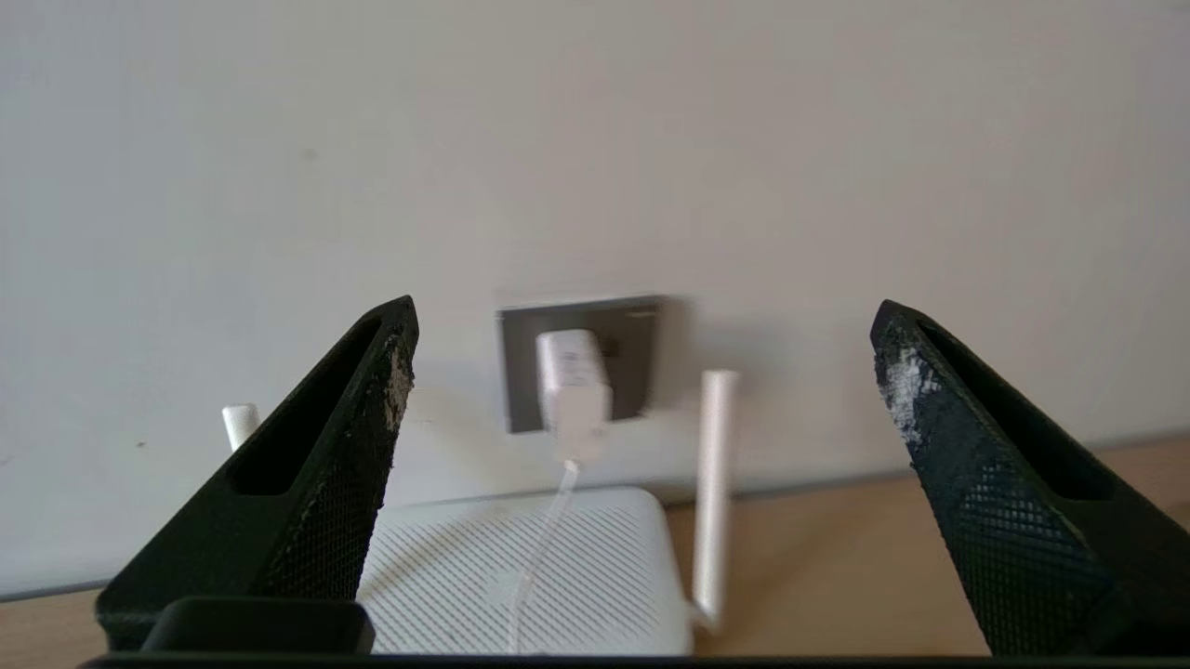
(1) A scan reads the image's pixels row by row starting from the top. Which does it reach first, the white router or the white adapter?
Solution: The white adapter
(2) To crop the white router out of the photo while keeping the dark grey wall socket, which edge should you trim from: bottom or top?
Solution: Bottom
